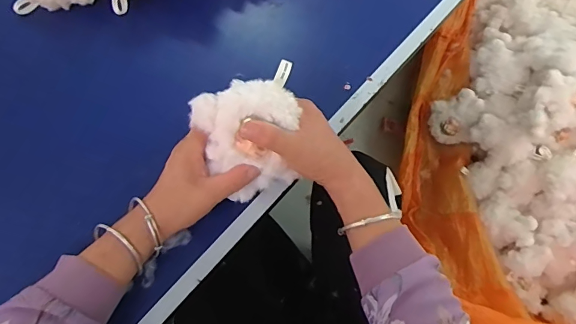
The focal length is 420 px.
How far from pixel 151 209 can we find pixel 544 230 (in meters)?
0.814

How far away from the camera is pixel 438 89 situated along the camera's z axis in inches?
38.89

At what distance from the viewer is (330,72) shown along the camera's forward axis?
23.07 inches

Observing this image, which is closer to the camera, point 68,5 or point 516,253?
point 68,5

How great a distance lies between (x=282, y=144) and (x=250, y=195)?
8.5 cm

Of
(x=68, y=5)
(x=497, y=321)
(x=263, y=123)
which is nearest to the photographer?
(x=263, y=123)

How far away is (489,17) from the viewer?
39.07 inches

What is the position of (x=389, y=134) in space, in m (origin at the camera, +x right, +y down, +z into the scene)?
(0.269, -0.072, 1.095)

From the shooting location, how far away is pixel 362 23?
591mm

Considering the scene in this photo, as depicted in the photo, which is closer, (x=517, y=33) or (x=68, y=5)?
(x=68, y=5)

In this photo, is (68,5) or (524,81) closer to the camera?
(68,5)

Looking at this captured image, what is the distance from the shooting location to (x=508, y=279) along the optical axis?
0.851 metres

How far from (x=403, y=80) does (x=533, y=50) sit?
28.7cm

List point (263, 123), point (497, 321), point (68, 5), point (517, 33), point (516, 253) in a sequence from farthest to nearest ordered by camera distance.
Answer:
point (517, 33)
point (516, 253)
point (497, 321)
point (68, 5)
point (263, 123)

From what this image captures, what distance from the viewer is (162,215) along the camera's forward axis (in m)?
0.410

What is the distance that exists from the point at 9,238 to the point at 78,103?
20.0 cm

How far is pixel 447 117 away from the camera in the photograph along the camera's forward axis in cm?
93.2

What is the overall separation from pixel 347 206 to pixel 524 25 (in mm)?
811

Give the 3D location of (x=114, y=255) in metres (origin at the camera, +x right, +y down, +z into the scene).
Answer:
(-0.167, 0.091, 0.403)

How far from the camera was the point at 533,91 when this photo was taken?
82.2 cm

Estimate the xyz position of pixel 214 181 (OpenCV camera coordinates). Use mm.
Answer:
(-73, 20, 418)

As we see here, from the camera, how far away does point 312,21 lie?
23.23 inches

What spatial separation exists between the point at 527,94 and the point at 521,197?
21.7 cm
